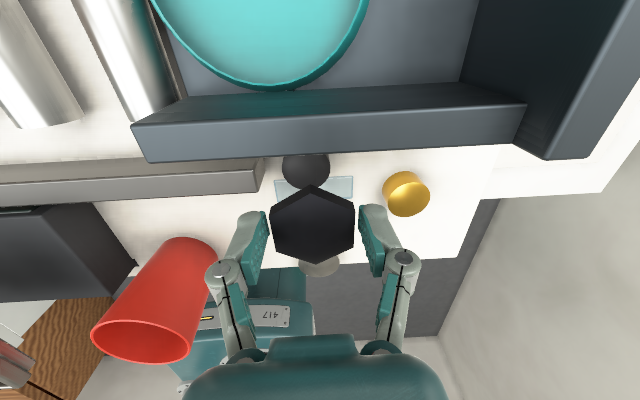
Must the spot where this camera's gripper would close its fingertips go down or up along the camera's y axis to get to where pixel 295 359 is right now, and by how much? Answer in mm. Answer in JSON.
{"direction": "down", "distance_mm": 23}

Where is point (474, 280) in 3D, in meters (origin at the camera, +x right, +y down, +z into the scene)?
(1.019, 0.531, 1.576)

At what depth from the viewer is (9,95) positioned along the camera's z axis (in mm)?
135

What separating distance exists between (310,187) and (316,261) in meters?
0.044

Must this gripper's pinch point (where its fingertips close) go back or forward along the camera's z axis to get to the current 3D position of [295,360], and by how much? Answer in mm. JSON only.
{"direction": "back", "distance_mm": 64}

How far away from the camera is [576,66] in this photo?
0.087 metres

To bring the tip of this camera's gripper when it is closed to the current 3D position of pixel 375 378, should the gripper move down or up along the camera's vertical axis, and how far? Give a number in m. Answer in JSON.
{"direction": "down", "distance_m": 0.022}

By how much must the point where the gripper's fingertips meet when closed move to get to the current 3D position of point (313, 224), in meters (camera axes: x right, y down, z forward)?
(0.000, -0.003, -0.005)

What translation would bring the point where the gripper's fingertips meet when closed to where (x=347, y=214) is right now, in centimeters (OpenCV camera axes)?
(1.6, -0.7, -0.6)

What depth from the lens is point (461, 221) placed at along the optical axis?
24.5 centimetres

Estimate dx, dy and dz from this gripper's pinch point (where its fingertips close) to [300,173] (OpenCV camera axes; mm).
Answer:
(-11, -34, 54)

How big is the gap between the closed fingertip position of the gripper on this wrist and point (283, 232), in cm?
1.5

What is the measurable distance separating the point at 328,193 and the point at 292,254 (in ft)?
0.126

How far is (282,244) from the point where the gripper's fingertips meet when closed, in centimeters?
1.8

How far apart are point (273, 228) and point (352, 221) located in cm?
3.9

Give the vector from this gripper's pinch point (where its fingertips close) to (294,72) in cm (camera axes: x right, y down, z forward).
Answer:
(-1.3, -9.4, 3.0)

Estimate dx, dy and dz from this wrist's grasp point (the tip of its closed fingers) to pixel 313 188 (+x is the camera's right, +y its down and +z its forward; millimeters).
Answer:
(0, -20, -7)

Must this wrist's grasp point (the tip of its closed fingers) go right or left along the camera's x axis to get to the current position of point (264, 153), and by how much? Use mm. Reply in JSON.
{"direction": "left", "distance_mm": 24}

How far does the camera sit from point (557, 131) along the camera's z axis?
9.5cm

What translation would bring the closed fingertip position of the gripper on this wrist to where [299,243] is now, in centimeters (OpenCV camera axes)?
(-0.7, 0.8, 0.1)
